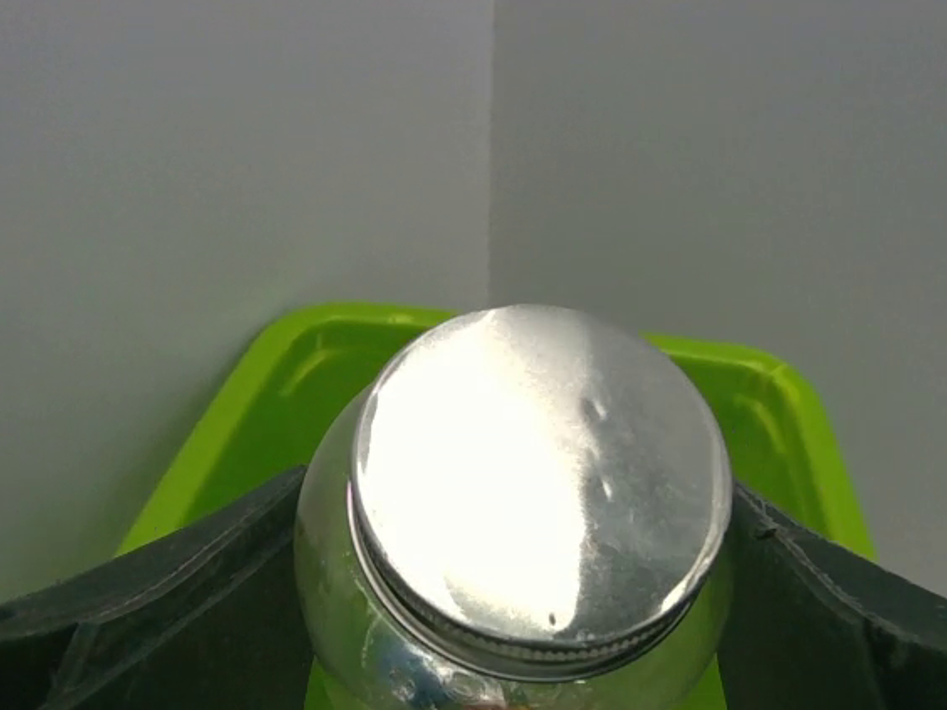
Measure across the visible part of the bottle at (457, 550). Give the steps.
Actual size ≈ 6.4 cm
Edge pixels: (296, 550), (722, 550)
Size in pixels = 722 − 296 = 426 px
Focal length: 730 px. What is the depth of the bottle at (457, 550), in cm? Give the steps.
Distance = focal length × actual size ÷ size in pixels = 730 × 6.4 ÷ 426 = 11.0 cm
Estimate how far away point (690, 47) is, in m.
0.437
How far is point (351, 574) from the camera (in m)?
0.100
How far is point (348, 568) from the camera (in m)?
0.101
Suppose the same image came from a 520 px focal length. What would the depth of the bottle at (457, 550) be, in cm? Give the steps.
Distance = focal length × actual size ÷ size in pixels = 520 × 6.4 ÷ 426 = 7.8 cm
